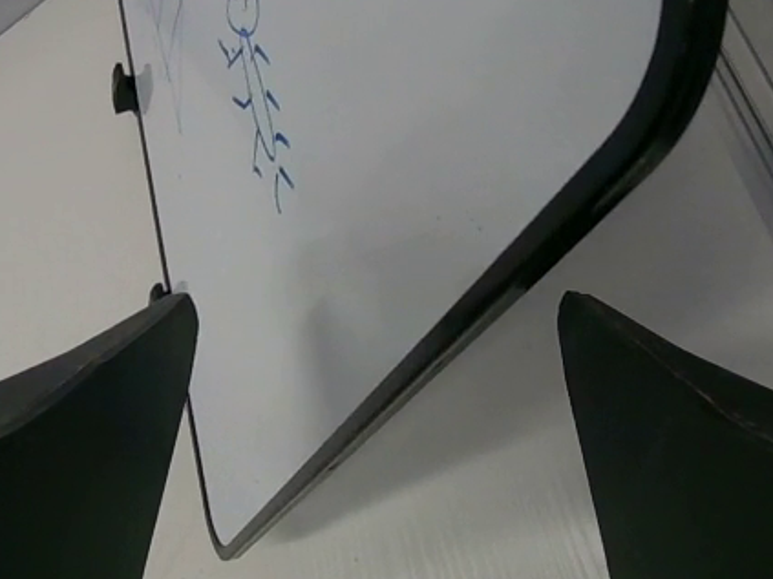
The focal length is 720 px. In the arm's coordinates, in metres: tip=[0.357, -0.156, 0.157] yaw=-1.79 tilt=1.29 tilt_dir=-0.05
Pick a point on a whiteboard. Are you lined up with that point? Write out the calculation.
Whiteboard: pixel (412, 19)
Where the gripper would land if lowered straight down: (373, 314)
Offset right in the picture ≈ 0.026 m
Offset up in the picture ≈ 0.044 m
Picture right, in the arm's axes = (cos(yaw), sin(yaw)) = (cos(-1.79), sin(-1.79)) = (-0.217, -0.976)
Picture up, in the arm's axes = (-sin(yaw), cos(yaw)) = (0.976, -0.217)
Move = offset right × picture right + offset up × picture up = 0.026 × (-0.217, -0.976) + 0.044 × (0.976, -0.217) = (0.037, -0.035) m
Goal = tip + move = (0.357, -0.156) + (0.037, -0.035) = (0.394, -0.191) m
Distance to move = √(0.037² + (-0.035)²) = 0.051 m
Lined up (within 0.02 m)? 0.051 ≥ 0.02, so no
